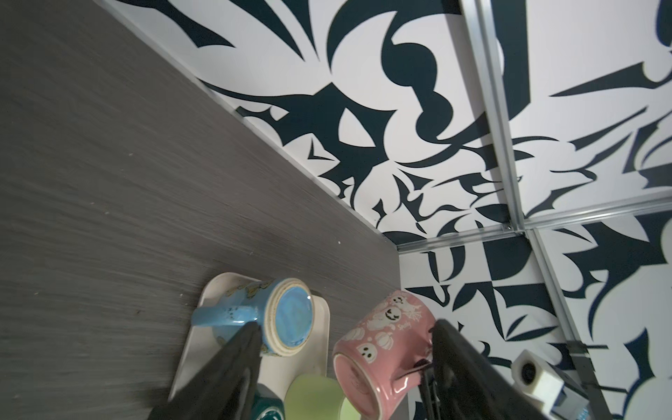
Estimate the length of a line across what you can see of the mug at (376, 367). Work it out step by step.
Real span: about 13.6 cm
Opposite edges: (346, 395), (433, 316)
Span in the image = sqrt((433 - 346)^2 + (395 - 316)^2) = 118 px
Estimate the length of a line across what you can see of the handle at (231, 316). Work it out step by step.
Real span: about 8.0 cm
Opposite edges: (191, 316), (258, 316)
Span in the image = 258 - 191 = 67 px
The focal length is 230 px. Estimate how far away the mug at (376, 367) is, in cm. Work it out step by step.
Depth = focal length * real span / span in the image = 230 * 13.6 / 118 = 26.5 cm
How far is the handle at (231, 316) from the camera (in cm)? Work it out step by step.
Depth = focal length * real span / span in the image = 230 * 8.0 / 67 = 27.5 cm
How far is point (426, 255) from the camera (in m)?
0.937
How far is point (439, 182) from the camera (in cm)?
64.6
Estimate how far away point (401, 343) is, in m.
0.260
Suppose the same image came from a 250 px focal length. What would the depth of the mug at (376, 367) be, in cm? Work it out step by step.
Depth = focal length * real span / span in the image = 250 * 13.6 / 118 = 28.8 cm
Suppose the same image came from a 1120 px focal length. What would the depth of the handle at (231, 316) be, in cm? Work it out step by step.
Depth = focal length * real span / span in the image = 1120 * 8.0 / 67 = 133.7 cm
